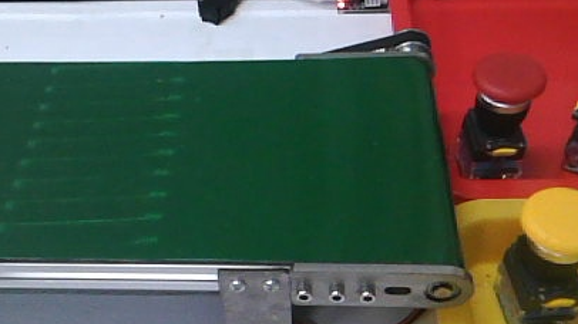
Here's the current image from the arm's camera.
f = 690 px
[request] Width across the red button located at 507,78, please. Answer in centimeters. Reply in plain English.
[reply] Probably around 3.7 cm.
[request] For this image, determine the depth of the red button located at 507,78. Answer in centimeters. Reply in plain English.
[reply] I'd say 37.1 cm.
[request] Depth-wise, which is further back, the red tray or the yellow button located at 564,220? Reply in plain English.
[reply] The farther one is the red tray.
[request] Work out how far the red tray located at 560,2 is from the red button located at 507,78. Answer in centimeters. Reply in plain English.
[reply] It's about 21.4 cm.
